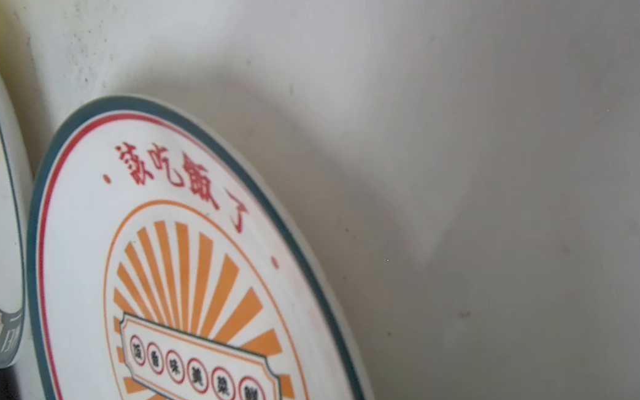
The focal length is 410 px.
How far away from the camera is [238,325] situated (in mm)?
122

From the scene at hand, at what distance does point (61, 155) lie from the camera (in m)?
0.161

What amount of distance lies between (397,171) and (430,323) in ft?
0.106

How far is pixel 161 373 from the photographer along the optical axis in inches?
6.08

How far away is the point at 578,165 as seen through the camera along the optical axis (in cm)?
6.5

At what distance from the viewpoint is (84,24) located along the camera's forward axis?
167 millimetres

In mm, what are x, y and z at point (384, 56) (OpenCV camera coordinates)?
(14, -28, 87)

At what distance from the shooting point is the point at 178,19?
130 millimetres

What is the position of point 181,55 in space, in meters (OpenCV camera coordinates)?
(-0.040, -0.040, 0.132)

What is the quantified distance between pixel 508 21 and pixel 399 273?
5.2 cm

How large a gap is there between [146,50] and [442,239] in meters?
0.113

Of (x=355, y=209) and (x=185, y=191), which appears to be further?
(x=185, y=191)

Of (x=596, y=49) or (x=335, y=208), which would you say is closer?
(x=596, y=49)

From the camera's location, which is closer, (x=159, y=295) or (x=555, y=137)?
(x=555, y=137)

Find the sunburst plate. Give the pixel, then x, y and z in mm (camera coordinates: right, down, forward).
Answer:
(196, 342), at (-39, 44, 138)

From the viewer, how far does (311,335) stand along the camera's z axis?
0.102 meters

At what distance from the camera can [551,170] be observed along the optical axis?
6.8 cm

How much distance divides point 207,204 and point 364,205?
4.8 cm
